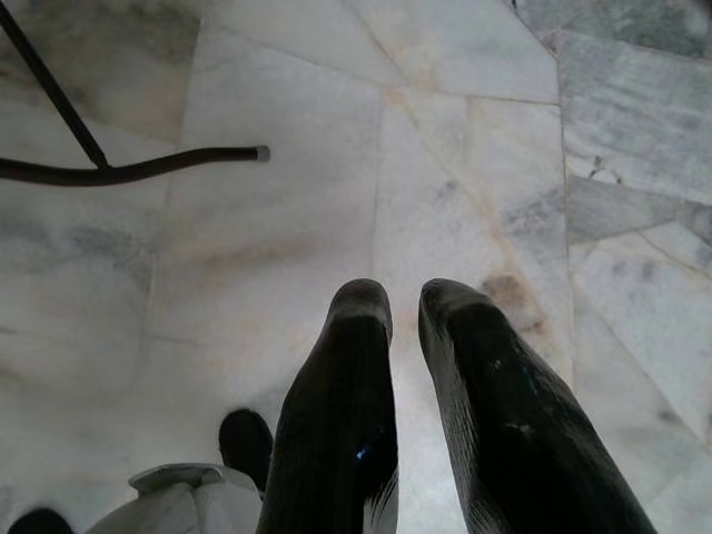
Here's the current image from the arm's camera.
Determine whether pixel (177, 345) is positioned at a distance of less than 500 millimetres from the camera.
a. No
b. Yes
a. No
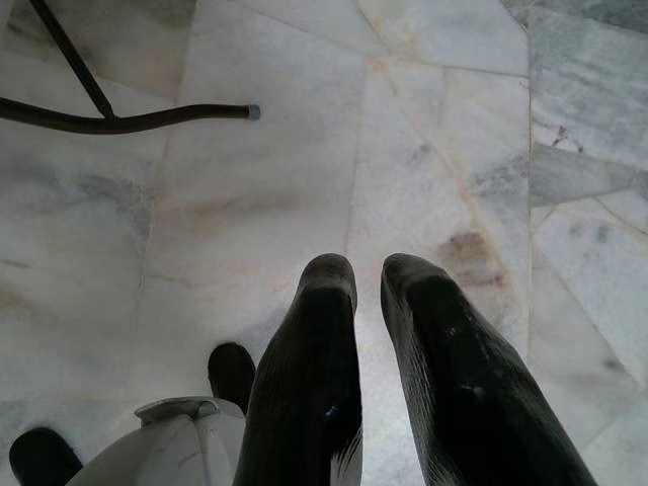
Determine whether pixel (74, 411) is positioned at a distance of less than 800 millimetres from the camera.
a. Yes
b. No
a. Yes
